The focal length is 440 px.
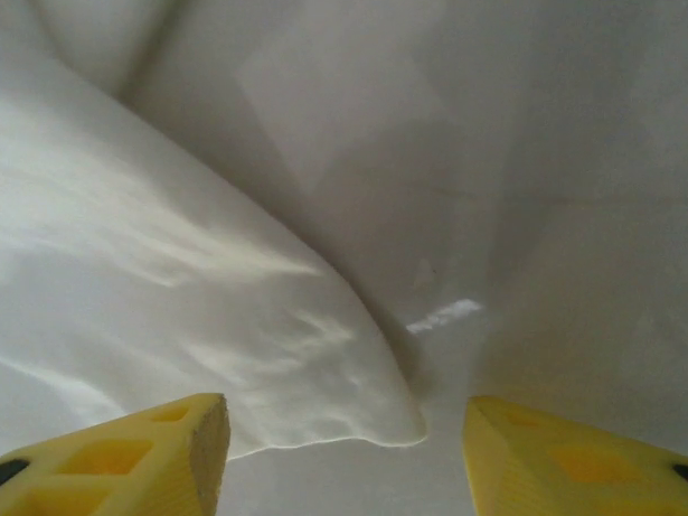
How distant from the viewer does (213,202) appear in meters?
0.090

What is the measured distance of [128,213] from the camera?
9.7 centimetres

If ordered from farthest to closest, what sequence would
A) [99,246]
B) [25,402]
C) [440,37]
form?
1. [25,402]
2. [99,246]
3. [440,37]

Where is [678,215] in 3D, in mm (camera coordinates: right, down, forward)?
(51, -6, 67)

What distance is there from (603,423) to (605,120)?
6.0cm

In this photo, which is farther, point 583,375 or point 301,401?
point 301,401

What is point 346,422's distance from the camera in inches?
4.34

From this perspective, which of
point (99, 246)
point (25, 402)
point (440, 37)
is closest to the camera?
point (440, 37)

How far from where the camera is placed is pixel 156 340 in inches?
4.75

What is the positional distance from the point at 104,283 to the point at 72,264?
0.42 inches

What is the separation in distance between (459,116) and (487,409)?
0.176 ft

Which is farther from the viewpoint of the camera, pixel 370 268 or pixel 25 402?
pixel 25 402

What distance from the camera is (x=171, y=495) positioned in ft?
0.216

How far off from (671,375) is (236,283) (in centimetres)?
8.8

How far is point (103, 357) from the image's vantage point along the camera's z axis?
132 mm

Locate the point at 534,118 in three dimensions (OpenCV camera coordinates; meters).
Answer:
(0.029, -0.021, 0.067)

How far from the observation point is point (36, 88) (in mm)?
90

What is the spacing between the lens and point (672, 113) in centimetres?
6.1

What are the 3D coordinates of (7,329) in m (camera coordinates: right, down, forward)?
(-0.109, 0.023, 0.140)

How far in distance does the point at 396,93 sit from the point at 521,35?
0.065 feet

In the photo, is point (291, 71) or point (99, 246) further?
point (99, 246)

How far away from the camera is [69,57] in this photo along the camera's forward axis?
3.49 inches
